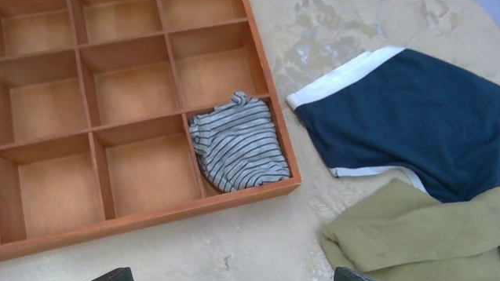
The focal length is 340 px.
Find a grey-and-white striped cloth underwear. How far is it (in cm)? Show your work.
Pixel: (235, 139)
Opposite edges: (224, 105), (250, 187)
Size in the image = √((250 − 224)² + (187 − 105)²) = 86 px
Physical size ≈ 7.7 cm
Distance = focal length × physical size / size in the image = 340 × 7.7 / 86 = 30.4 cm
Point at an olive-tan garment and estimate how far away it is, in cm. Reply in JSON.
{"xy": [424, 245], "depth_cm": 32.0}
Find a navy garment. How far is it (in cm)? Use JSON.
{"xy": [401, 111], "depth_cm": 37.6}
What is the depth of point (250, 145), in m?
0.306
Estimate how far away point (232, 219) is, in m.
0.340
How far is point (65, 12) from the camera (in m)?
0.372
